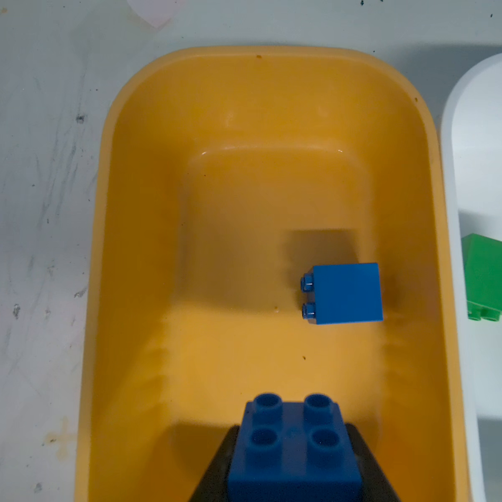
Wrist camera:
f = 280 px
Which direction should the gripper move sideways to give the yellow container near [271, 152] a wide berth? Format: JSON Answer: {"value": "right"}
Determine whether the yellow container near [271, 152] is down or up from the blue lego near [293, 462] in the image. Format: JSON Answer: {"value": "up"}
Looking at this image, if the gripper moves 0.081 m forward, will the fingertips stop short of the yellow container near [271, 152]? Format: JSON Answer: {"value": true}
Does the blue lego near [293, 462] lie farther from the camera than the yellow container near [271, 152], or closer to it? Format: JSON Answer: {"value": "closer"}
